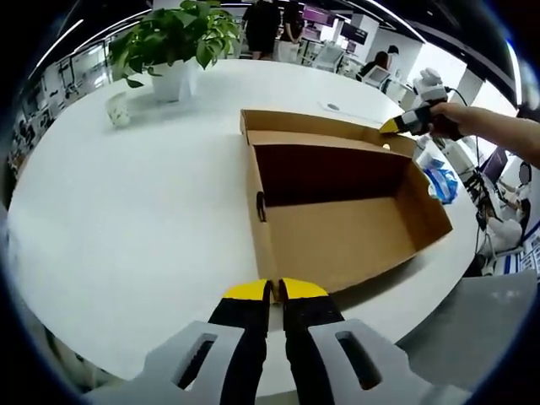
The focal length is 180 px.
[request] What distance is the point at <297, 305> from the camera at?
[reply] 76 millimetres
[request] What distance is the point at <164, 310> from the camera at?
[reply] 149 millimetres
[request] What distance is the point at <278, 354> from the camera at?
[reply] 147 millimetres
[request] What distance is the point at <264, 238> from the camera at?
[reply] 134 millimetres
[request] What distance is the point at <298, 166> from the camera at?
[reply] 216 millimetres
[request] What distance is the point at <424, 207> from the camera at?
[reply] 228 millimetres
